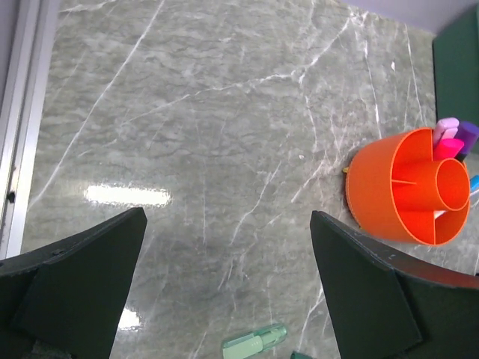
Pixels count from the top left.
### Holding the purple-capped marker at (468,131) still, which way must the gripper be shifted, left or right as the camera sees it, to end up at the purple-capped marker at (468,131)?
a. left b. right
b.

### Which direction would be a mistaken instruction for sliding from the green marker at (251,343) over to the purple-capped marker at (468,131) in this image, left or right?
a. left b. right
a.

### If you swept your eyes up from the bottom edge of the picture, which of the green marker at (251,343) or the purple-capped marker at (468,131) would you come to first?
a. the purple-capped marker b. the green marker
b.

